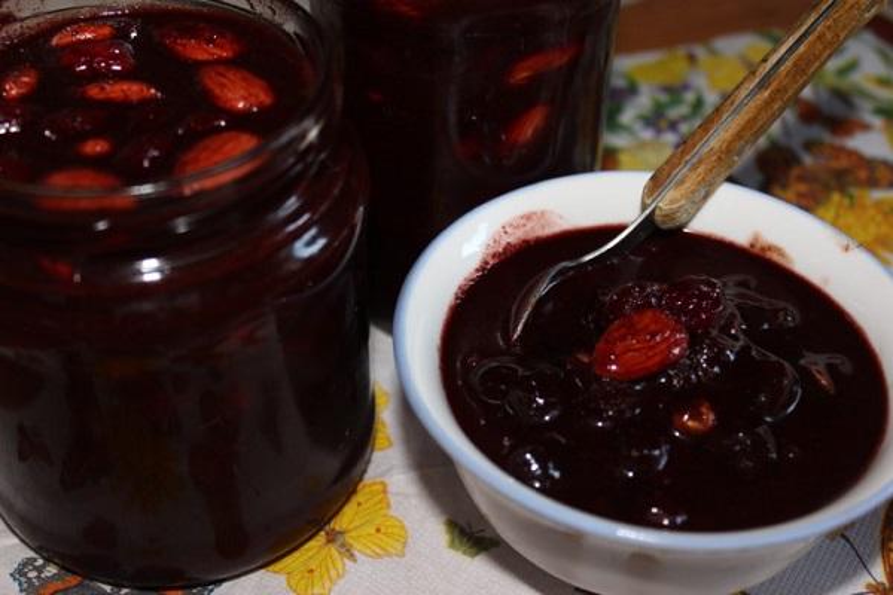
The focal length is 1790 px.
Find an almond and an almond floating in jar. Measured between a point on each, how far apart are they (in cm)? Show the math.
Almond: at (640, 345), depth: about 41.4 cm
Almond floating in jar: at (84, 185), depth: about 38.3 cm
Offset in the image plane: about 12.7 cm
Depth offset = 41.4 - 38.3 = 3.1 cm
Straight-line distance = sqrt(offset in the image plane^2 + depth offset^2) = sqrt(12.7^2 + 3.1^2) = 13.1 cm
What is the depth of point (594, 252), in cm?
46.3
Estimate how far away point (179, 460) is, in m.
0.41
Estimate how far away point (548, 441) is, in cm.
41.0
